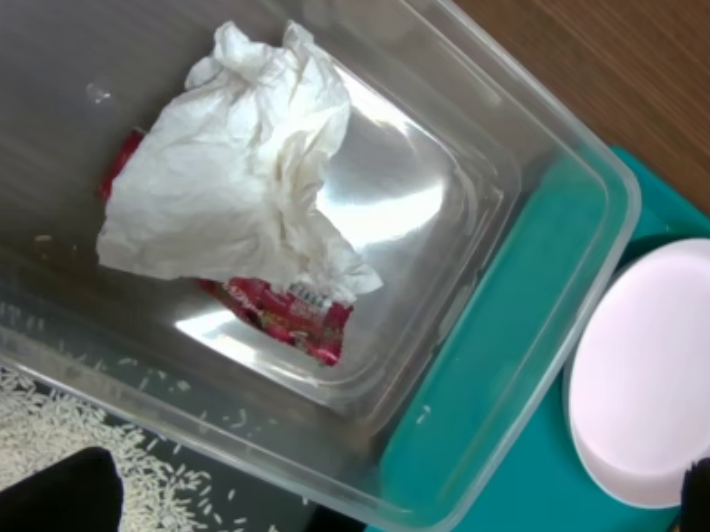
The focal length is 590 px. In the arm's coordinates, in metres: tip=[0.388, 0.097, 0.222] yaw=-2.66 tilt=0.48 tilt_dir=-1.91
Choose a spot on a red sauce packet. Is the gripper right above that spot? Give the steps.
Red sauce packet: pixel (296, 315)
Going straight down, the gripper lands at: (259, 294)
Gap right in the picture ~ 0.018 m
Gap up in the picture ~ -0.011 m
Picture right, in the arm's axes = (cos(yaw), sin(yaw)) = (cos(-2.66), sin(-2.66)) = (-0.886, -0.463)
Picture up, in the arm's axes = (-sin(yaw), cos(yaw)) = (0.463, -0.886)
Move = gap right * picture right + gap up * picture up = 0.018 * (-0.886, -0.463) + (-0.011) * (0.463, -0.886) = (-0.021, 0.001) m
New position = tip + move = (0.388, 0.097) + (-0.021, 0.001) = (0.367, 0.098) m
Length of the move = sqrt((-0.021)**2 + 0.001**2) = 0.021 m
Lined up (within 0.02 m)? 0.021 >= 0.02, so no
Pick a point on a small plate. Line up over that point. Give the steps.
Small plate: pixel (674, 371)
Going straight down, the gripper lands at: (259, 294)
Gap right in the picture ~ 0.292 m
Gap up in the picture ~ -0.078 m
Picture right, in the arm's axes = (cos(yaw), sin(yaw)) = (cos(-2.66), sin(-2.66)) = (-0.886, -0.463)
Picture up, in the arm's axes = (-sin(yaw), cos(yaw)) = (0.463, -0.886)
Move = gap right * picture right + gap up * picture up = 0.292 * (-0.886, -0.463) + (-0.078) * (0.463, -0.886) = (-0.295, -0.066) m
New position = tip + move = (0.388, 0.097) + (-0.295, -0.066) = (0.093, 0.031) m
Length of the move = sqrt((-0.295)**2 + (-0.066)**2) = 0.302 m
Lined up already (within 0.02 m)? 0.302 >= 0.02, so no
